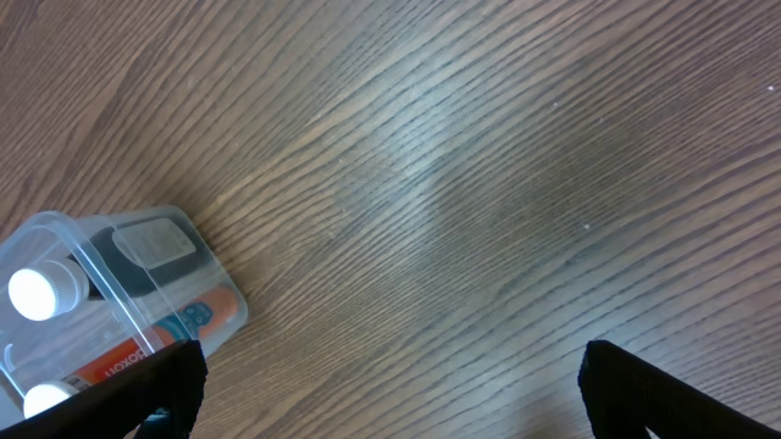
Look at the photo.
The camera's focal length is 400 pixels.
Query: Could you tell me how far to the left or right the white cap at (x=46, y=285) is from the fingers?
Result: 0.179 meters left.
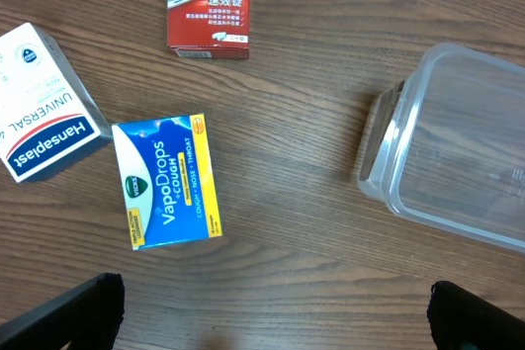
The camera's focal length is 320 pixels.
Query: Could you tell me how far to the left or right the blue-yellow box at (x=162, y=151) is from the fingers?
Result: 0.098 meters left.
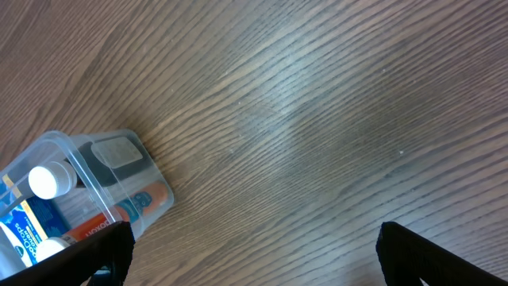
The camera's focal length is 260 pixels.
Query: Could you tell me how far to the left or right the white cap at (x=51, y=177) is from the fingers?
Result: 0.165 meters left.
